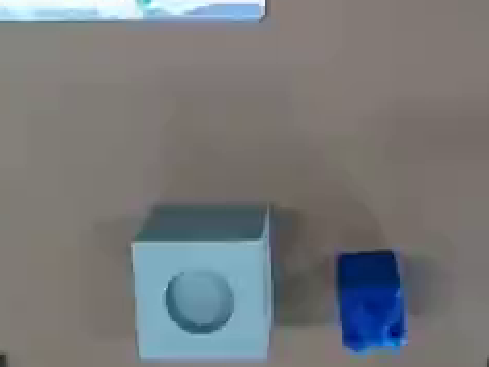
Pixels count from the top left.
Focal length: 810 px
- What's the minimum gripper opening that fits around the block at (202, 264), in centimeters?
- About 9.5 cm
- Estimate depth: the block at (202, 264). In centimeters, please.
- About 55.5 cm
